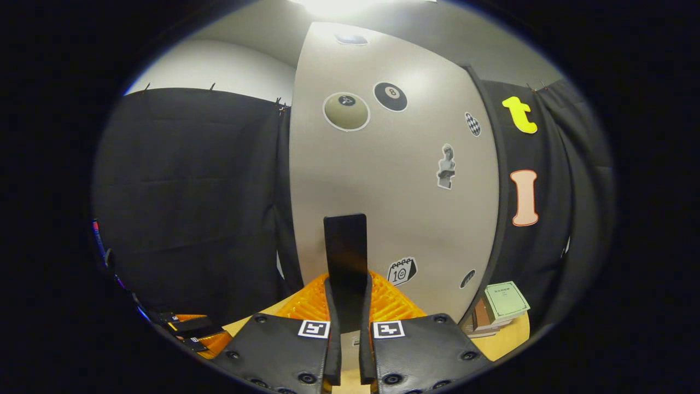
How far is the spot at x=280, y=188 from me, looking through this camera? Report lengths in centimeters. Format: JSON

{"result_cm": 122.2}

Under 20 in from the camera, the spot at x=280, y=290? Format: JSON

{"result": false}

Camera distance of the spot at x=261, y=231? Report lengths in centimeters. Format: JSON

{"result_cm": 111.9}

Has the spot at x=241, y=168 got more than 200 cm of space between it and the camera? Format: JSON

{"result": false}

